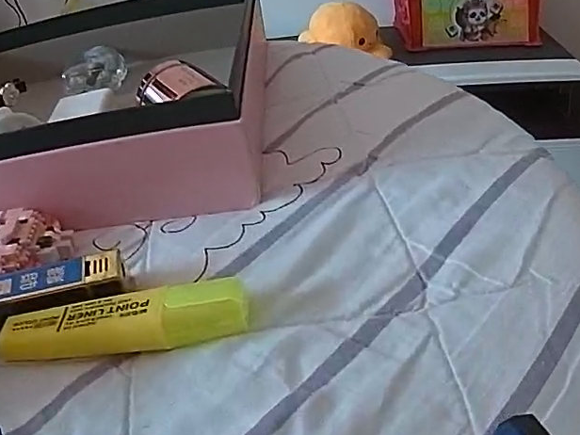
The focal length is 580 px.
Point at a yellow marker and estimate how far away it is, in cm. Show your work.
Pixel: (127, 318)
Endpoints: (118, 294), (127, 354)
Apparent size = sqrt((127 - 118)^2 + (354 - 294)^2) = 61 px
Real size: about 2.4 cm
Depth = focal length * real size / apparent size = 580 * 2.4 / 61 = 22.8 cm
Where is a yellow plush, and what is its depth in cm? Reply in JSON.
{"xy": [348, 26], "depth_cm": 111.4}
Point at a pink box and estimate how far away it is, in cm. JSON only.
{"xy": [66, 177], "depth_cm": 27.0}
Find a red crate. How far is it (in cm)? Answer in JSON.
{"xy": [461, 8], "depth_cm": 113.1}
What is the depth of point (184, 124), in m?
0.25
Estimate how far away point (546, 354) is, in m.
0.17
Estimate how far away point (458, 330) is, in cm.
19.1
